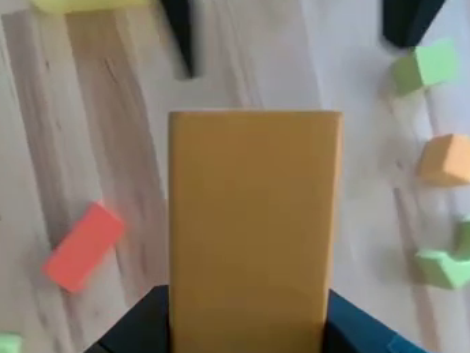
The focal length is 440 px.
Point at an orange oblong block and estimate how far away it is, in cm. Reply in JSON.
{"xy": [254, 226], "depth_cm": 7.8}
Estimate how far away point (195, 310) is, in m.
0.082
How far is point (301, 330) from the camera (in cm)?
8.2
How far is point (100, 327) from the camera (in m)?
0.322
